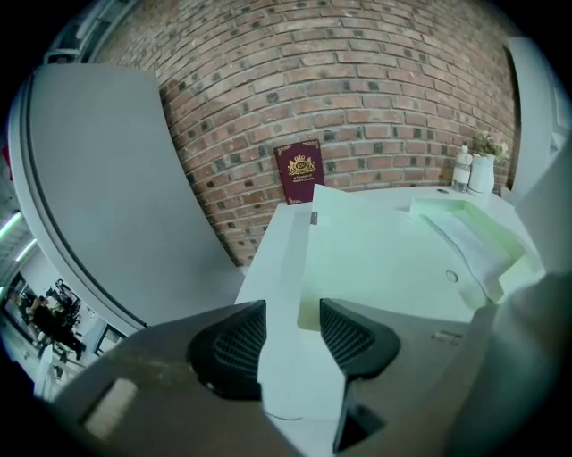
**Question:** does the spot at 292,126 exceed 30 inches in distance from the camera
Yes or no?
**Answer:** no

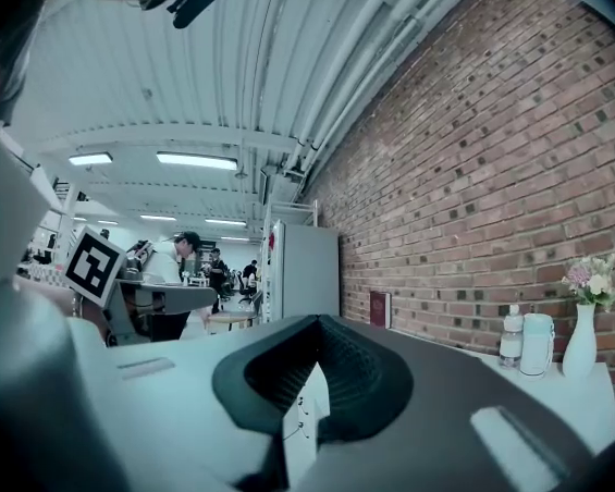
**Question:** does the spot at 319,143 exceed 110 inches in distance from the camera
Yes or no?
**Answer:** no

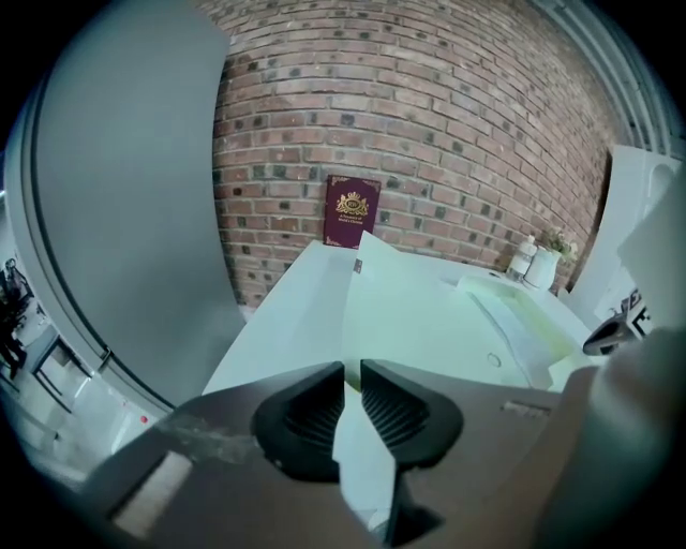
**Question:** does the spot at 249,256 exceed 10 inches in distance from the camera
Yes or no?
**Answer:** yes

